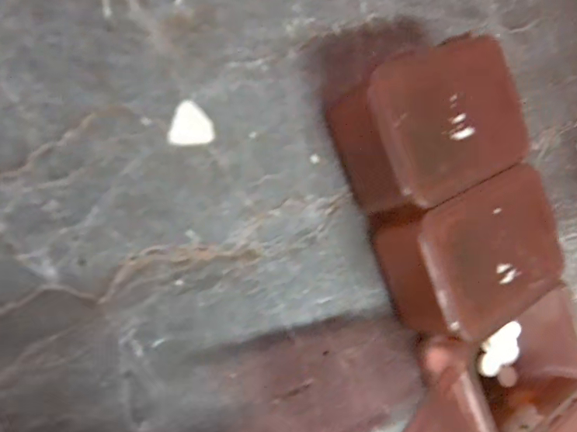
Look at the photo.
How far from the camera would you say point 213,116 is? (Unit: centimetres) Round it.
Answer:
Roughly 11 centimetres from the viewpoint.
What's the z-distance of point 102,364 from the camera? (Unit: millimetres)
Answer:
Estimated at 99 millimetres.
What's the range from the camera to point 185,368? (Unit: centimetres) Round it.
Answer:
Roughly 10 centimetres from the viewpoint.
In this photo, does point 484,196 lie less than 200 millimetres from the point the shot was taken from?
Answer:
Yes
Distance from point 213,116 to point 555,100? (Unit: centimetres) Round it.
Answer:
Just about 11 centimetres.
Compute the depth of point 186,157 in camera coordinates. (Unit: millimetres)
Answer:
111 millimetres from the camera.
